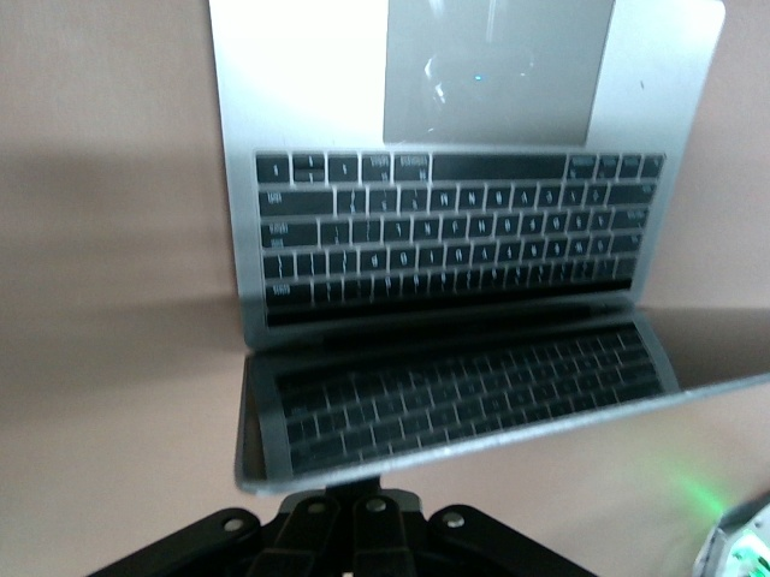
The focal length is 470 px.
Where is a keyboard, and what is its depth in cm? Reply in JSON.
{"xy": [367, 233], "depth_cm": 28.1}
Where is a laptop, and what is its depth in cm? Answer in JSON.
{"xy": [448, 165], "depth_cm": 27.8}
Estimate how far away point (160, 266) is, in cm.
25.8
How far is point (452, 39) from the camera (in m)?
0.248
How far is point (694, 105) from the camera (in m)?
0.316
